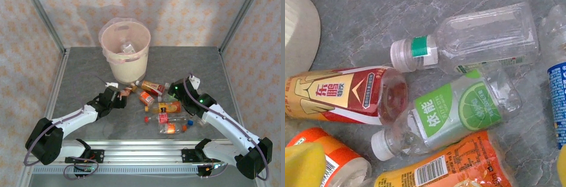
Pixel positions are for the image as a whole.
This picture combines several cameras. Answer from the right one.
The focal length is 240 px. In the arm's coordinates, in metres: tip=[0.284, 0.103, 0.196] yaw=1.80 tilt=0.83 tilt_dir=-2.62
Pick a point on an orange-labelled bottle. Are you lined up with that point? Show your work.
Orange-labelled bottle: pixel (445, 182)
Where the gripper would land if lowered straight down: (484, 149)
Gap right in the picture ≈ -0.036 m
Gap up in the picture ≈ -0.027 m
Picture right, in the arm's axes = (cos(yaw), sin(yaw)) = (cos(1.80), sin(1.80)) = (-0.227, 0.974)
Picture up, in the arm's axes = (-sin(yaw), cos(yaw)) = (-0.974, -0.227)
Move = gap right * picture right + gap up * picture up = -0.036 * (-0.227, 0.974) + (-0.027) * (-0.974, -0.227) = (0.034, -0.029) m
New position = tip + move = (0.284, 0.103) + (0.034, -0.029) = (0.318, 0.074) m
Length of the move = sqrt(0.034^2 + (-0.029)^2) = 0.045 m
Lined up (within 0.02 m)? 0.045 >= 0.02, so no
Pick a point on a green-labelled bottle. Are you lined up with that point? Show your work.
Green-labelled bottle: pixel (451, 115)
Where the gripper would land if lowered straight down: (484, 149)
Gap right in the picture ≈ -0.030 m
Gap up in the picture ≈ 0.031 m
Picture right, in the arm's axes = (cos(yaw), sin(yaw)) = (cos(1.80), sin(1.80)) = (-0.227, 0.974)
Picture up, in the arm's axes = (-sin(yaw), cos(yaw)) = (-0.974, -0.227)
Move = gap right * picture right + gap up * picture up = -0.030 * (-0.227, 0.974) + 0.031 * (-0.974, -0.227) = (-0.023, -0.036) m
New position = tip + move = (0.284, 0.103) + (-0.023, -0.036) = (0.261, 0.067) m
Length of the move = sqrt((-0.023)^2 + (-0.036)^2) = 0.043 m
Lined up (within 0.02 m)? 0.043 >= 0.02, so no
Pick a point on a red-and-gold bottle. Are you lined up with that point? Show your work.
Red-and-gold bottle: pixel (336, 95)
Where the gripper would land if lowered straight down: (484, 149)
Gap right in the picture ≈ -0.155 m
Gap up in the picture ≈ 0.056 m
Picture right, in the arm's axes = (cos(yaw), sin(yaw)) = (cos(1.80), sin(1.80)) = (-0.227, 0.974)
Picture up, in the arm's axes = (-sin(yaw), cos(yaw)) = (-0.974, -0.227)
Move = gap right * picture right + gap up * picture up = -0.155 * (-0.227, 0.974) + 0.056 * (-0.974, -0.227) = (-0.019, -0.164) m
New position = tip + move = (0.284, 0.103) + (-0.019, -0.164) = (0.265, -0.061) m
Length of the move = sqrt((-0.019)^2 + (-0.164)^2) = 0.165 m
Lined up (within 0.02 m)? 0.165 >= 0.02, so no
